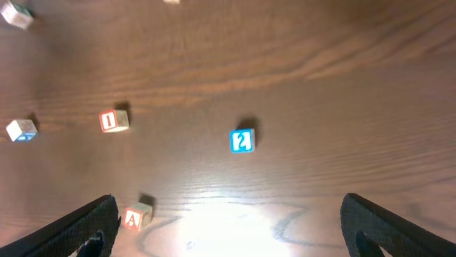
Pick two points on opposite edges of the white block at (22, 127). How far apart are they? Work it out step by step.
Physical size: about 3.9 cm
Endpoints: (22, 120), (22, 140)
Size in the image = 140 - 120 = 20 px
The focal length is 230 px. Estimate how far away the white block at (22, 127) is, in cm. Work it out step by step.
Depth = focal length * physical size / size in the image = 230 * 3.9 / 20 = 44.9 cm
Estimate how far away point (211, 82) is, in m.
0.356
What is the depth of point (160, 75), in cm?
37.9
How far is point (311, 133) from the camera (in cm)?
31.9
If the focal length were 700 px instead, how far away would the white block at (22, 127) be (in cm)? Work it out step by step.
Depth = focal length * physical size / size in the image = 700 * 3.9 / 20 = 136.5 cm
